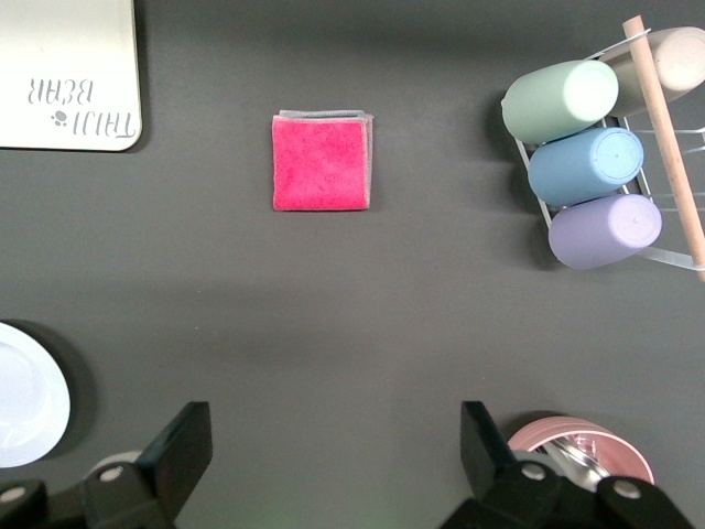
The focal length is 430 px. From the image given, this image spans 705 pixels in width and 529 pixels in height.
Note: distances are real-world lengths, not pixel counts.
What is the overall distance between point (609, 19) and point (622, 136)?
0.725 feet

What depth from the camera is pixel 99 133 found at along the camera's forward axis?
21.07 inches

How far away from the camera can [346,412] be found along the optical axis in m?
0.610

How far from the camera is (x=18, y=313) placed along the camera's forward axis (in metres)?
0.588

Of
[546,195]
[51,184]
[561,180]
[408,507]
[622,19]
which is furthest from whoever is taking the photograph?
[408,507]

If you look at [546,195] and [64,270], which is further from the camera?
[64,270]

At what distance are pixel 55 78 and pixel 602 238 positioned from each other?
0.655 metres

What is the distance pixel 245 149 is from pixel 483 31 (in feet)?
1.062

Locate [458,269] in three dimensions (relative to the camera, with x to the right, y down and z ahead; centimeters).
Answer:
(13.7, 0.4, 56.7)

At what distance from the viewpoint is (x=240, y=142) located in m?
0.538

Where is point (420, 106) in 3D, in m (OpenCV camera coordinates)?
(0.080, -0.198, 0.526)

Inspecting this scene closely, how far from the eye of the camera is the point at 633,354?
0.588m

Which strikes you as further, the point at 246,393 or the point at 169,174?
the point at 246,393

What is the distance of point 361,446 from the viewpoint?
62.1 cm

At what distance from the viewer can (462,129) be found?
0.531 metres

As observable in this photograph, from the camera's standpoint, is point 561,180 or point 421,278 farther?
point 421,278

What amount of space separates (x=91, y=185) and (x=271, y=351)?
1.053 ft

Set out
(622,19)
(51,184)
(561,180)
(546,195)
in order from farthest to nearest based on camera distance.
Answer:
(51,184), (622,19), (546,195), (561,180)

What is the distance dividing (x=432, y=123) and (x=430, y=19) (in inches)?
4.76

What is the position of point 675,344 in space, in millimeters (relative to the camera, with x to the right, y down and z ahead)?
(443, 108, 584)

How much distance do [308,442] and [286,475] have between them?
65mm

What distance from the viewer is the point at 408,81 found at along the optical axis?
1.707ft

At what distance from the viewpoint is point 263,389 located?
0.605 meters
